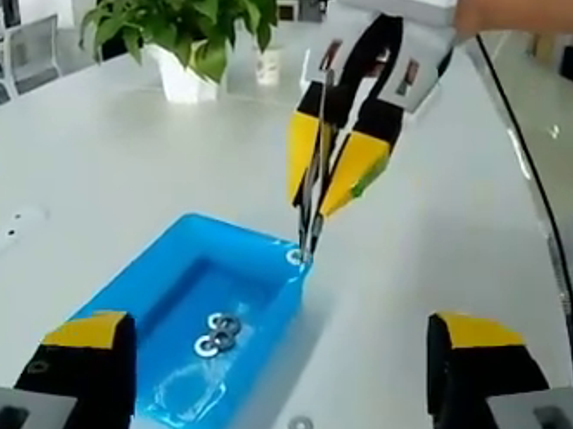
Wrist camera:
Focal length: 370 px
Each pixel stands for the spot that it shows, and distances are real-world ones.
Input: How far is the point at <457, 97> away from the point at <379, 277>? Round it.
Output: 58 cm
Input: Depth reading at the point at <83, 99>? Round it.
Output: 74 cm
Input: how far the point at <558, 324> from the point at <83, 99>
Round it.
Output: 95 cm
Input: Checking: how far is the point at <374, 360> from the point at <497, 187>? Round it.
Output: 32 cm
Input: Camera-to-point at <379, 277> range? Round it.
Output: 33 cm
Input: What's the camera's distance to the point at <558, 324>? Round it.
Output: 26 cm
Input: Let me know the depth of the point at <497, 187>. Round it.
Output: 44 cm
